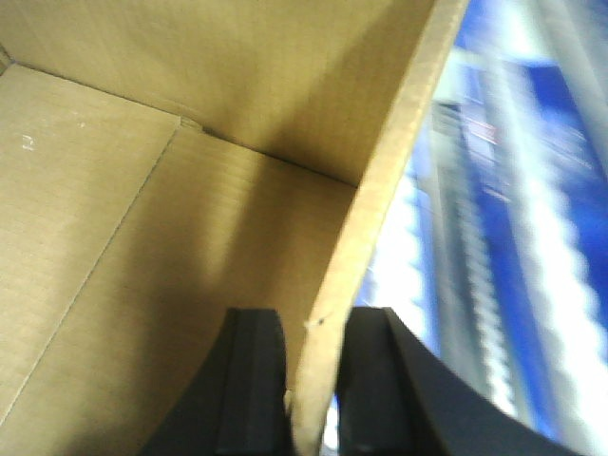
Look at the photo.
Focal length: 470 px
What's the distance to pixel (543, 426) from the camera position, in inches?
~10.6 inches
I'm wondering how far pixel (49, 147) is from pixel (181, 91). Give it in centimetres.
~10.4 centimetres
